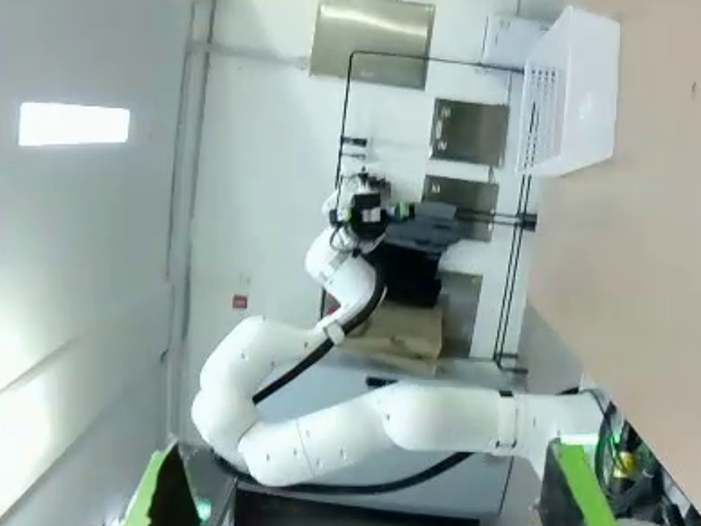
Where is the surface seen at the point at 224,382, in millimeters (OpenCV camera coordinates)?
(-229, 218, 1166)

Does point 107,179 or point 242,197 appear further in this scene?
point 242,197

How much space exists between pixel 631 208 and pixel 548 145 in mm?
346

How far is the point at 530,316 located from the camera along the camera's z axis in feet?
13.467

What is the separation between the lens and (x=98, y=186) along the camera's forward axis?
121.55 inches

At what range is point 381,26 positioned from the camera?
13.341ft

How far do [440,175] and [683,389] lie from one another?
12.173 ft

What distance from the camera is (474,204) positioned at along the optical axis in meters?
4.187

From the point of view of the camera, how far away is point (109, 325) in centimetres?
339.0

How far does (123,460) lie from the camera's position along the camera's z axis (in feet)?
12.465

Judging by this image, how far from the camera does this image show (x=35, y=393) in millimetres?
2654

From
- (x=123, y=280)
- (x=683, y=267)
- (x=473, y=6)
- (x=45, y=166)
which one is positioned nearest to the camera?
(x=683, y=267)

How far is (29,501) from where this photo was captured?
8.711 feet

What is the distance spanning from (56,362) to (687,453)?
288.3cm

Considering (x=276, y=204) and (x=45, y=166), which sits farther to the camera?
(x=276, y=204)

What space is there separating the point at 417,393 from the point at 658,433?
1.573 ft

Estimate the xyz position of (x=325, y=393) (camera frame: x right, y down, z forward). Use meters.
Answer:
(-0.158, 0.814, 4.036)

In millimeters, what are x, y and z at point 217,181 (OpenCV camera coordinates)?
(-893, -548, 4312)

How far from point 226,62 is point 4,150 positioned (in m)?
2.217

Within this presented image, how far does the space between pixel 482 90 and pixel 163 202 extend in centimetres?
214.1

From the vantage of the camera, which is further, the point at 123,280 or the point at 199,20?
the point at 199,20

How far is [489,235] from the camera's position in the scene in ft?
13.817

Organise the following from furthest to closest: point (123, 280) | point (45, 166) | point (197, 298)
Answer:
1. point (197, 298)
2. point (123, 280)
3. point (45, 166)
